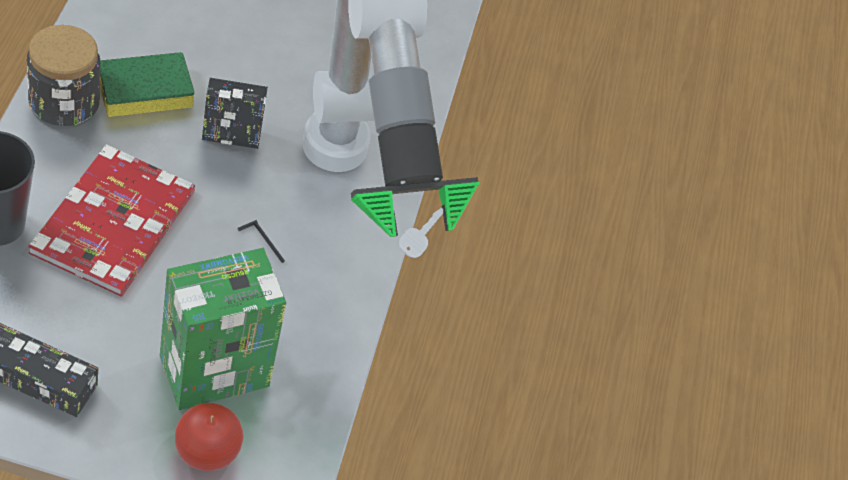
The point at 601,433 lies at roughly 2.6 m from the camera.
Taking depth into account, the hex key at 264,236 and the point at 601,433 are 1.1 m apart.
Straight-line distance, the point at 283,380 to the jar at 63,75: 0.4 m.
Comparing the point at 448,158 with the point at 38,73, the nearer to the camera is the point at 38,73.
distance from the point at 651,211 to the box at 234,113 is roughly 1.4 m
